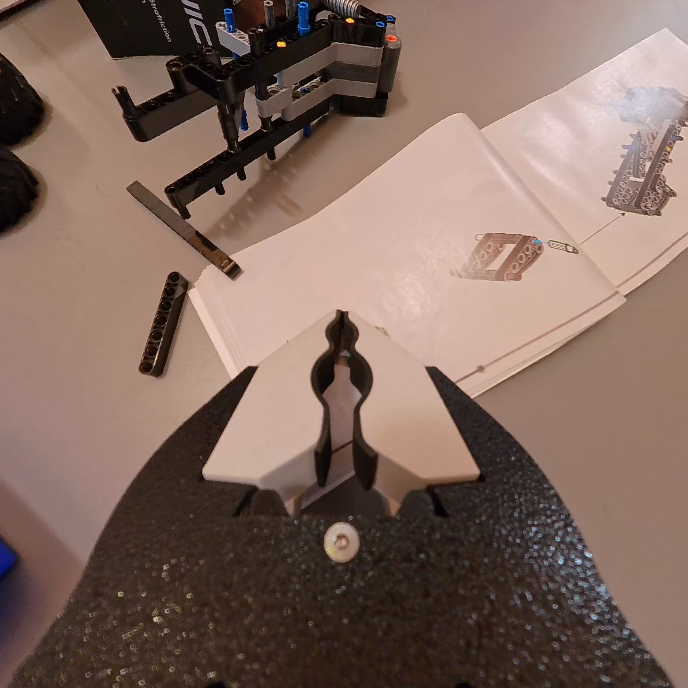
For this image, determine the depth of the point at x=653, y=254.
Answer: I'd estimate 16.3 centimeters.
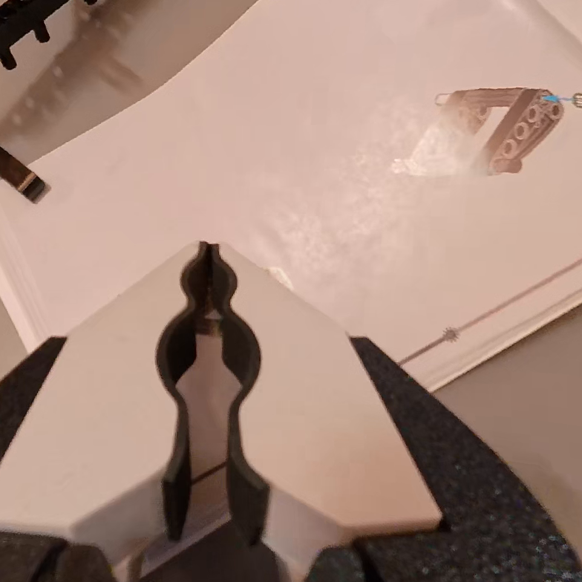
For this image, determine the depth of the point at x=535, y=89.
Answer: I'd estimate 14.4 centimeters.
